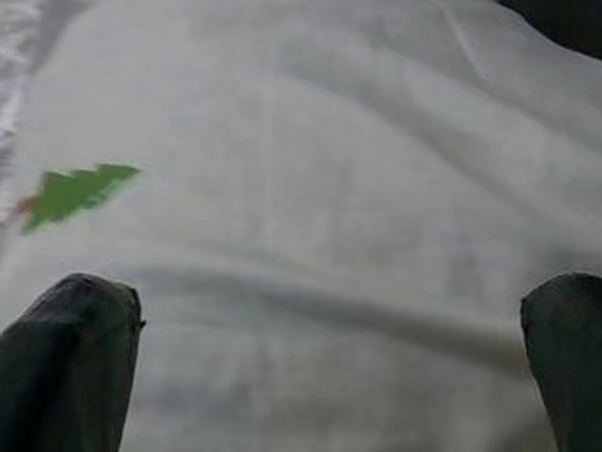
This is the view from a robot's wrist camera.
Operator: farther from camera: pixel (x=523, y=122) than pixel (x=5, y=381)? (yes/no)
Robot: Yes
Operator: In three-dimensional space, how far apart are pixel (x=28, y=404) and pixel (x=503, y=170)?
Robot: 0.200 meters
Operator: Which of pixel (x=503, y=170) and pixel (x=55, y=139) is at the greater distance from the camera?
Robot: Pixel (x=55, y=139)
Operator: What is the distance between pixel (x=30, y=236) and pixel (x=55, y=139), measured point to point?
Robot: 0.069 meters
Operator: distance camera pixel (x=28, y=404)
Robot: 0.063 meters
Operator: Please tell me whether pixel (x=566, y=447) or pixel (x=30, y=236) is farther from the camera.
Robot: Pixel (x=30, y=236)
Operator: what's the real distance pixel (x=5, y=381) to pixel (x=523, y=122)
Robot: 0.223 meters
